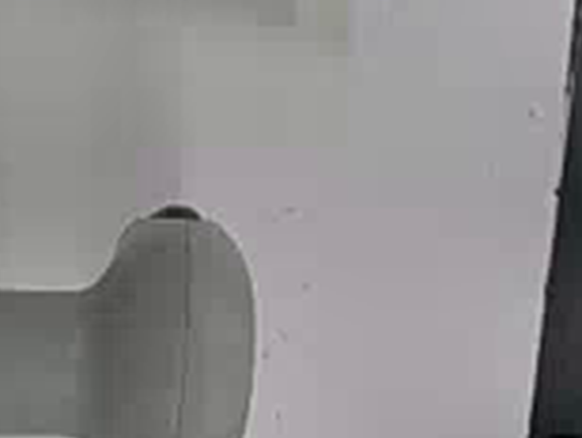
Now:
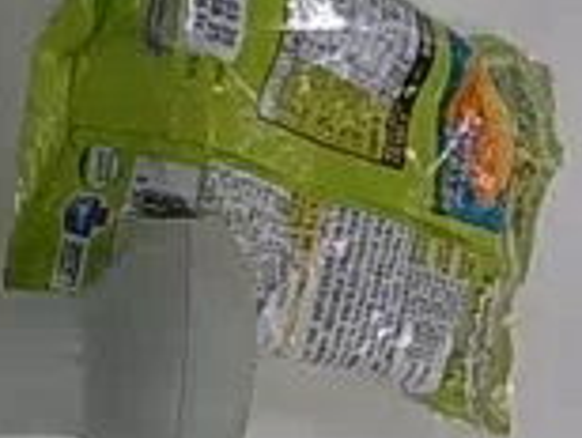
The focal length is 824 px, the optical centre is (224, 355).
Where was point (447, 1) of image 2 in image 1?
out of view
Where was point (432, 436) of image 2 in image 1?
[281, 32]
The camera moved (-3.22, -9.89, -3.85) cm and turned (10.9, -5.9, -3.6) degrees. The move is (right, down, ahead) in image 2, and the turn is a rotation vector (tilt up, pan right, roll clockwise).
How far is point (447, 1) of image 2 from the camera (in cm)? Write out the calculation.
Match in image 1: out of view, so can't triangulate
Estimated depth: about 36.6 cm
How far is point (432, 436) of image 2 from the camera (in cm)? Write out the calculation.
Match in image 1: (281, 32)
Lens distortion: small
Without the rotation = (281, 32) rotated by (-10.9, 5.9, 3.6) degrees = (377, 206)
Shift in y = 206 - 436 = -230 px
Pixels from centre = 206 - 355 = -149 px
Depth = (focal length * move down - pixels from centre * move ahead) / shift = (824 * (-9.89) - (-149) * (-3.85)) / (-230) = (-8149.36 - 573.65) / (-230) = -8723.01 / (-230) = 37.9 cm
